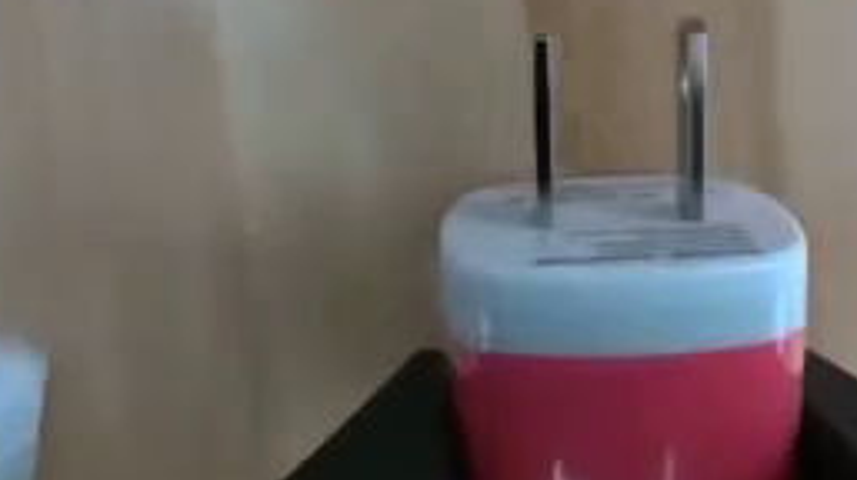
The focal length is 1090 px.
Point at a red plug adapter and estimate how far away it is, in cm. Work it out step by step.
Pixel: (621, 281)
Endpoints: (459, 359), (801, 330)
Size in pixels = sqrt((801 - 459)^2 + (359 - 330)^2) = 343 px
Real size ≈ 2.7 cm
Depth = focal length * real size / size in pixels = 1090 * 2.7 / 343 = 8.6 cm
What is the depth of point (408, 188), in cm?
11.4
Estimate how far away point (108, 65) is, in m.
0.11
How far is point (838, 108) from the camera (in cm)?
11.2
